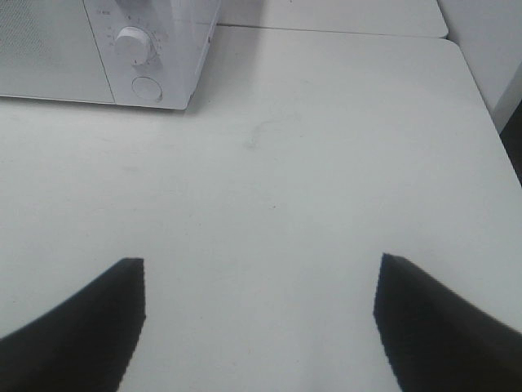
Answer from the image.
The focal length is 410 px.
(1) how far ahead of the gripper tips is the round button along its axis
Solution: 0.41 meters
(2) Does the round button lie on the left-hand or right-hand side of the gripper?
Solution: left
